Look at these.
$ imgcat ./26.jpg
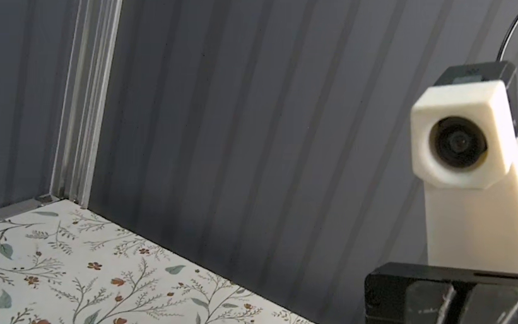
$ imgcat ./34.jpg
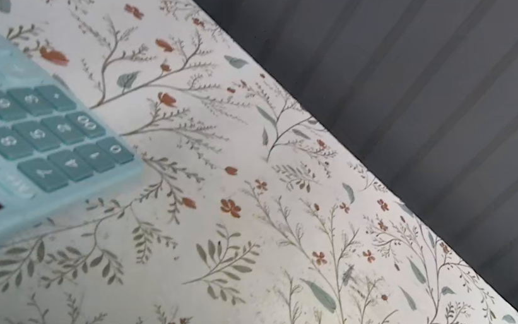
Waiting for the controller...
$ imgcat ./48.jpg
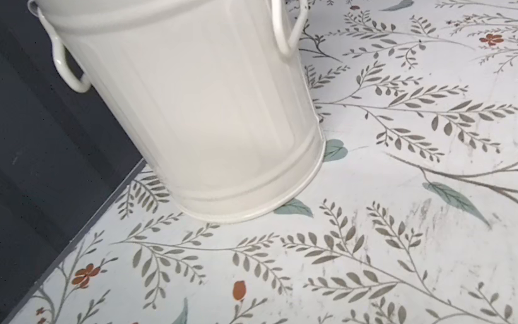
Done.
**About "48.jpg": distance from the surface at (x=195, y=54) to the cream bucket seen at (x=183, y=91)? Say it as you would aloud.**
fifteen millimetres

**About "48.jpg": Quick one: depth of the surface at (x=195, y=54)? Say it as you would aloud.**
one hundred eighty-two millimetres

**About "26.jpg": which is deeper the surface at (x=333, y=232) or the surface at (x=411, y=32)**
the surface at (x=333, y=232)

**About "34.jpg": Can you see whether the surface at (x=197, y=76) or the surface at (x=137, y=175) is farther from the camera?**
the surface at (x=197, y=76)

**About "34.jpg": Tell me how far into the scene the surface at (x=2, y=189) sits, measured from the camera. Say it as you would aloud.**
two hundred thirty-five millimetres

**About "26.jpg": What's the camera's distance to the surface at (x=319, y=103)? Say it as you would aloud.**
six hundred thirty-two millimetres

